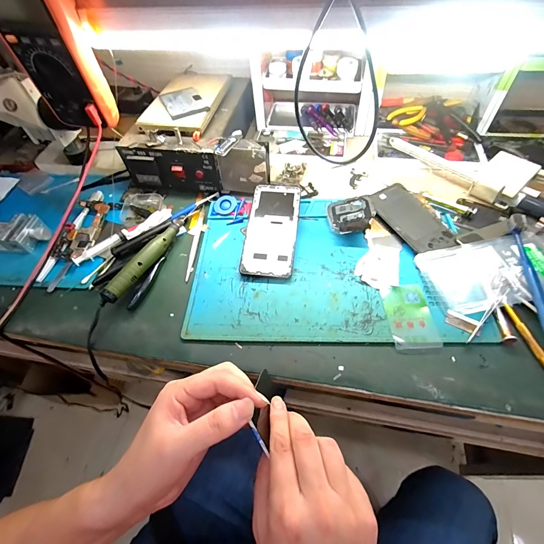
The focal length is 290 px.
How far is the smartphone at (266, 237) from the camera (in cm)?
44.1
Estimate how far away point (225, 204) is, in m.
0.481
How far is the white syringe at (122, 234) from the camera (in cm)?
45.5
